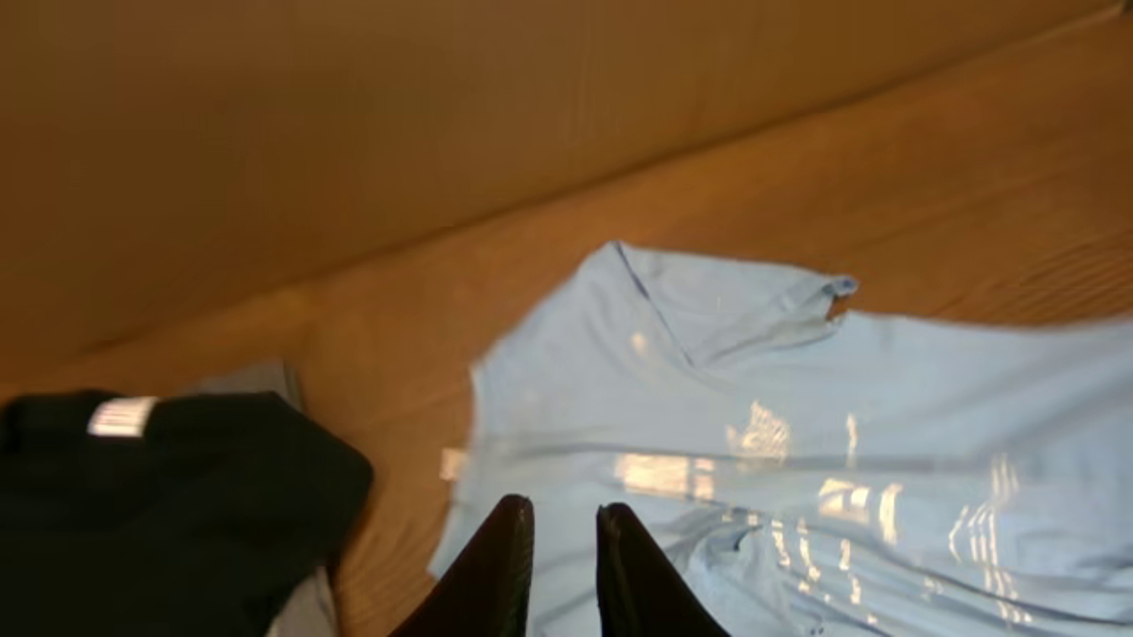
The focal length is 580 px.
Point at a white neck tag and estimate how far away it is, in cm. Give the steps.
Pixel: (119, 416)
Edge pixels: (92, 416), (147, 416)
Apparent size = 147 - 92 = 55 px
Real size ≈ 3.6 cm
Depth = focal length × real size / apparent size = 580 × 3.6 / 55 = 38.0 cm
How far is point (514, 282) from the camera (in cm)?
56.8
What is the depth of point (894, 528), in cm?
48.7
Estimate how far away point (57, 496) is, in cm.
35.0
